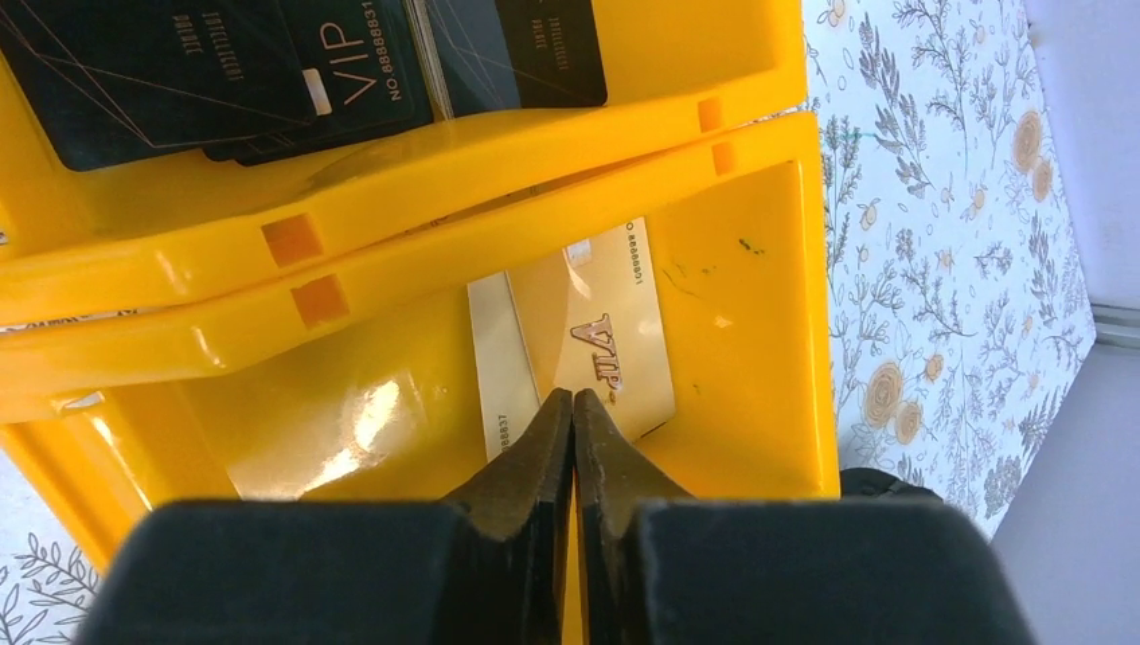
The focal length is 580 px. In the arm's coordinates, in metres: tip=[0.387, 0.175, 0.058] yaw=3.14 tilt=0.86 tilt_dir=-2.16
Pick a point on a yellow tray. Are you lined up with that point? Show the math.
Yellow tray: at (164, 231)
Going straight down, the gripper lands at: (508, 368)
Gap right in the picture ≈ -0.079 m
Gap up in the picture ≈ 0.045 m
Picture right, in the arm's axes = (cos(yaw), sin(yaw)) = (cos(3.14), sin(3.14)) = (-1.000, 0.002)
Picture up, in the arm's axes = (-sin(yaw), cos(yaw)) = (-0.002, -1.000)
Move = gap right · picture right + gap up · picture up = -0.079 · (-1.000, 0.002) + 0.045 · (-0.002, -1.000) = (0.079, -0.045) m
Target = tip + move = (0.387, 0.175) + (0.079, -0.045) = (0.466, 0.130) m
Length of the move = √(0.079² + (-0.045)²) = 0.091 m
Lined up (within 0.02 m)? 0.091 ≥ 0.02, so no
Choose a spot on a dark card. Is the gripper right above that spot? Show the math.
Dark card: at (516, 46)
Going straight down, the gripper lands at: (508, 368)
Gap right in the picture ≈ 0.008 m
Gap up in the picture ≈ 0.095 m
Picture right, in the arm's axes = (cos(yaw), sin(yaw)) = (cos(3.14), sin(3.14)) = (-1.000, 0.002)
Picture up, in the arm's axes = (-sin(yaw), cos(yaw)) = (-0.002, -1.000)
Move = gap right · picture right + gap up · picture up = 0.008 · (-1.000, 0.002) + 0.095 · (-0.002, -1.000) = (-0.008, -0.095) m
Target = tip + move = (0.387, 0.175) + (-0.008, -0.095) = (0.379, 0.080) m
Length of the move = √((-0.008)² + (-0.095)²) = 0.095 m
Lined up (within 0.02 m)? 0.095 ≥ 0.02, so no
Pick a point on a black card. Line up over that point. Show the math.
Black card: at (156, 77)
Going straight down, the gripper lands at: (508, 368)
Gap right in the picture ≈ -0.081 m
Gap up in the picture ≈ 0.078 m
Picture right, in the arm's axes = (cos(yaw), sin(yaw)) = (cos(3.14), sin(3.14)) = (-1.000, 0.002)
Picture up, in the arm's axes = (-sin(yaw), cos(yaw)) = (-0.002, -1.000)
Move = gap right · picture right + gap up · picture up = -0.081 · (-1.000, 0.002) + 0.078 · (-0.002, -1.000) = (0.081, -0.078) m
Target = tip + move = (0.387, 0.175) + (0.081, -0.078) = (0.468, 0.097) m
Length of the move = √(0.081² + (-0.078)²) = 0.112 m
Already lined up (within 0.02 m)? 0.112 ≥ 0.02, so no
